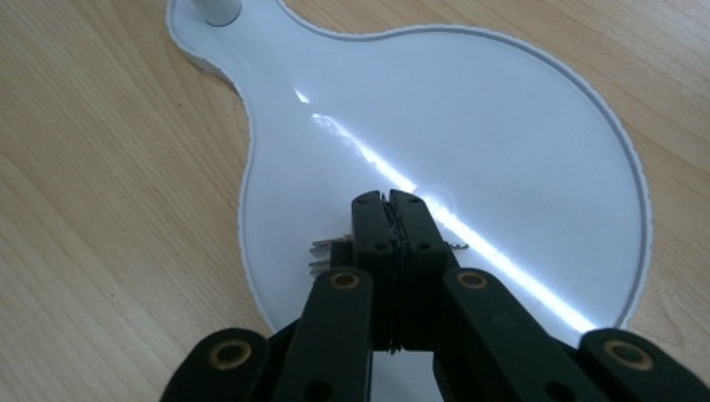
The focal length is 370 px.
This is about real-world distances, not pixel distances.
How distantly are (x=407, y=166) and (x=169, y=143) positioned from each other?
124 mm

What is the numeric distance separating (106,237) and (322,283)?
165mm

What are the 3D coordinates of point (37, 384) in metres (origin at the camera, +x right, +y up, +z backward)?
(-0.154, -0.089, -0.176)

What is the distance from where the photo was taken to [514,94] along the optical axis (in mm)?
158

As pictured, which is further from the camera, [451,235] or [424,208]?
[451,235]

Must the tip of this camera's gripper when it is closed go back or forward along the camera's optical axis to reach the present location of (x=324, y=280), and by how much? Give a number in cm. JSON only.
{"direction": "back", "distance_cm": 3.9}

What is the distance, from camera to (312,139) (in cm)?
16.7

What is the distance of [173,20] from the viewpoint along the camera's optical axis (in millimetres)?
186

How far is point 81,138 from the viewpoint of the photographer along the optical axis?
0.196 m

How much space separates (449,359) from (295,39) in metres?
0.160

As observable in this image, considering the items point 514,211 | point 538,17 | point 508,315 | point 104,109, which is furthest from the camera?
point 104,109

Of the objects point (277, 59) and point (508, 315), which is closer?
point (508, 315)

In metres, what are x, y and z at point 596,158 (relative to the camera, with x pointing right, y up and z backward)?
(0.100, 0.017, -0.149)

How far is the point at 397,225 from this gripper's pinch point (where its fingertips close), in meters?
0.015

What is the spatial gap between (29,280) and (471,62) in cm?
24.4

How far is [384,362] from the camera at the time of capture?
145mm

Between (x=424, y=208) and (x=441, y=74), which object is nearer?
(x=424, y=208)

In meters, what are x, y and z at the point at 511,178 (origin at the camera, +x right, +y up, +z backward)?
(0.066, 0.009, -0.153)

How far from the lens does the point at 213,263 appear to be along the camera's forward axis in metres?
0.175

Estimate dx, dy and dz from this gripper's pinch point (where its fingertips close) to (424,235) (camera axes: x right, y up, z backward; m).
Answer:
(0.008, -0.002, 0.025)

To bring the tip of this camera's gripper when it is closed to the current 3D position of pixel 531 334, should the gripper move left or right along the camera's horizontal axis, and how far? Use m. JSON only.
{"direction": "right", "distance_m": 0.019}

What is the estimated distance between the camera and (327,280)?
0.073 metres

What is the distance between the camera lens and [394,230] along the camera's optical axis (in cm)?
9.4

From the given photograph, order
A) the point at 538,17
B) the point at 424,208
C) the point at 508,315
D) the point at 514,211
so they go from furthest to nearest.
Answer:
the point at 538,17 > the point at 514,211 > the point at 424,208 > the point at 508,315

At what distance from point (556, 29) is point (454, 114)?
2.74 inches

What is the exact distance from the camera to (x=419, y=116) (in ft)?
0.534

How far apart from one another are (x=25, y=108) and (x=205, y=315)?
0.160 m
